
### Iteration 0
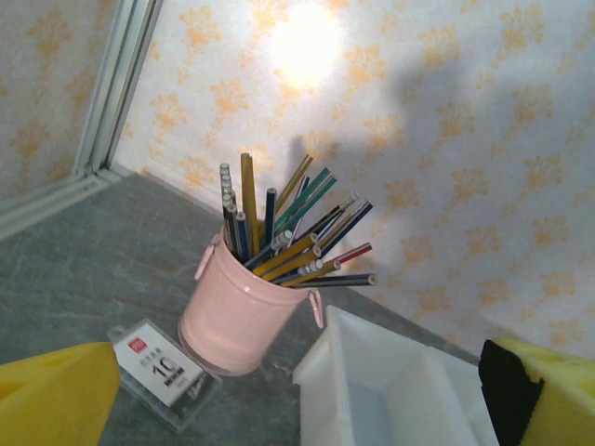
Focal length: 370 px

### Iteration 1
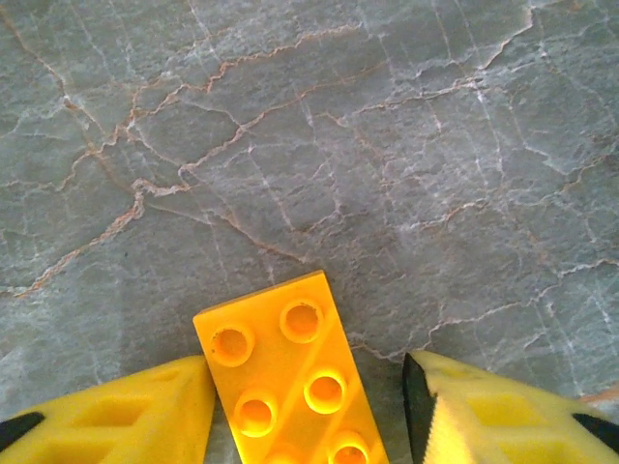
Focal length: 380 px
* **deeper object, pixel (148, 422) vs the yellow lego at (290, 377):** yellow lego at (290, 377)
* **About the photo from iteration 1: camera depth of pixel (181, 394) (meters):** 0.07
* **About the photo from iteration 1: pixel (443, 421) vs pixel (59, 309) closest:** pixel (443, 421)
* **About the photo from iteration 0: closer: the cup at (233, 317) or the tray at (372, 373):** cup
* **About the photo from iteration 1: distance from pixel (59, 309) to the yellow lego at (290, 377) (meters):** 0.06
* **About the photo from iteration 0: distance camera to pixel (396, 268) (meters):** 0.58
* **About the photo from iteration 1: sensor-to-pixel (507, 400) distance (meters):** 0.07
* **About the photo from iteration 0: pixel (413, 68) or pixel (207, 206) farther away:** pixel (207, 206)
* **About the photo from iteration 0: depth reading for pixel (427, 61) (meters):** 0.46
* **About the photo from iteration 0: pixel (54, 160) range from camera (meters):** 0.48
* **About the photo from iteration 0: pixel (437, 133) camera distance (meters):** 0.50
